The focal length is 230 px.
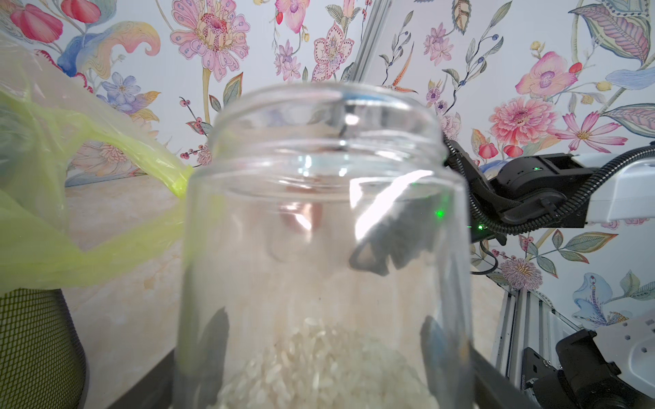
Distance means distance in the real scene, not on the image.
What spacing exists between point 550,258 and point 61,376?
0.892 meters

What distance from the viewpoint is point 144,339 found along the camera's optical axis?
11.42 inches

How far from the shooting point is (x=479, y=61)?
22.95 inches

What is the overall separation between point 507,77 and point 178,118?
766mm

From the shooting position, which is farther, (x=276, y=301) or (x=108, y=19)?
(x=108, y=19)

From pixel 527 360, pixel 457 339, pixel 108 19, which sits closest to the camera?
pixel 457 339

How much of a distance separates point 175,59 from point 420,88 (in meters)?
0.626

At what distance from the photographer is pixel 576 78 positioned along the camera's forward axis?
486 millimetres

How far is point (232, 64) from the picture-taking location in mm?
502

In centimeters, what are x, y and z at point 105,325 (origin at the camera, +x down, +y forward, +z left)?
(14.9, 28.8, 27.5)

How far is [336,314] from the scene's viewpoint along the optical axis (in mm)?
87

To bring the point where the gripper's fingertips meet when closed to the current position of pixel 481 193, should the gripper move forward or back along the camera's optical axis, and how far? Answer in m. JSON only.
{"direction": "forward", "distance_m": 0.158}

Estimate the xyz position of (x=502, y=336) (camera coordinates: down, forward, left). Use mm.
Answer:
(277, 494, -383)

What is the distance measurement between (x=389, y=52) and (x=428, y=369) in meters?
0.822

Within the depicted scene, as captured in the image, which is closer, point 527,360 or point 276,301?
point 276,301

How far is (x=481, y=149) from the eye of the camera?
0.624 metres

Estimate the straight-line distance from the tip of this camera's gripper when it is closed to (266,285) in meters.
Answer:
0.029

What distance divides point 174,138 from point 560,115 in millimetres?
858

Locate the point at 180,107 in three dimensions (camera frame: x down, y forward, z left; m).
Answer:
(-0.179, 0.476, 0.299)

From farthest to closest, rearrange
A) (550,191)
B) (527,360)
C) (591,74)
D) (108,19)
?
(591,74) → (527,360) → (108,19) → (550,191)

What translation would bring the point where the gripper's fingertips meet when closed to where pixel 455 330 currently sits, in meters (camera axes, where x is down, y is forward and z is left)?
(0.055, 0.102, -0.113)

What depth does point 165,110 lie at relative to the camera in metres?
0.461

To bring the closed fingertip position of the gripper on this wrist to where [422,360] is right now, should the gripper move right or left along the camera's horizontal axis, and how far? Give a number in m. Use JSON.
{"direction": "right", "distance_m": 0.035}

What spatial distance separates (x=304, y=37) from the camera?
1.936 feet

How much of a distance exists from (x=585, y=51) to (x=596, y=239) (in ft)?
1.250

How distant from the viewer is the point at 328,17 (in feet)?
1.989
